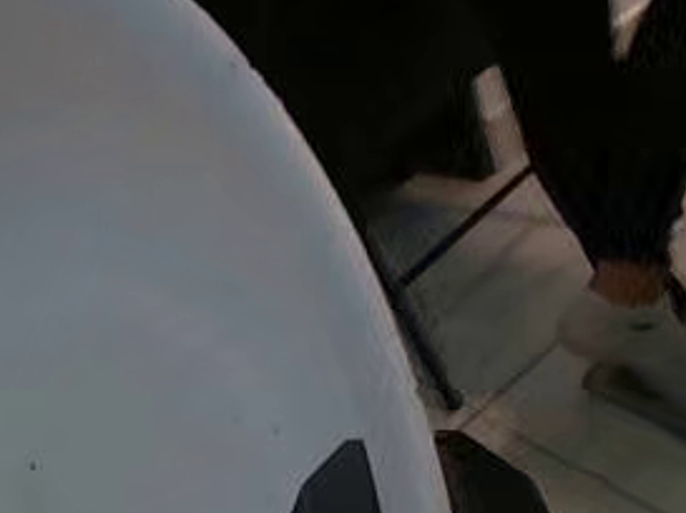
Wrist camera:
Q1. Of pixel (26, 272) and pixel (290, 411), which sits deeper in the scene?
a. pixel (290, 411)
b. pixel (26, 272)
A1. b. pixel (26, 272)

Q2. What's the camera depth reading for pixel (418, 411)?
a. 37mm
b. 10mm
c. 19mm
d. 71mm
A2. d. 71mm

Q3. farther from camera: pixel (162, 202) or pixel (539, 421)?
a. pixel (162, 202)
b. pixel (539, 421)
A3. b. pixel (539, 421)

Q4. What's the camera's distance to pixel (134, 152)?
a. 405mm
b. 778mm
c. 110mm
d. 211mm
A4. c. 110mm

Q5. What's the z-distance of pixel (41, 265) from the camera?
a. 32mm
b. 126mm
c. 64mm
d. 249mm
A5. b. 126mm

Q6. Please determine how far apart pixel (26, 272) and pixel (418, 411) are.
a. 74mm
b. 152mm
A6. a. 74mm

